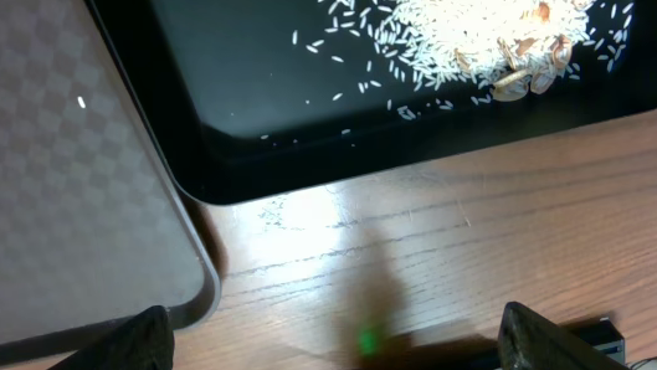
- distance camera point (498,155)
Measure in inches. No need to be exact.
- 10 in
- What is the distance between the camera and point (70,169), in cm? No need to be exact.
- 26 cm
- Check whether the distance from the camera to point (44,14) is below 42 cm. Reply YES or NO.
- YES
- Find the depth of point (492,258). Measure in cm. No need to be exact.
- 30 cm
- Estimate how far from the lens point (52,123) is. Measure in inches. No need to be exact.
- 10 in
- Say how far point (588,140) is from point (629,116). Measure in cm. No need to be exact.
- 5 cm
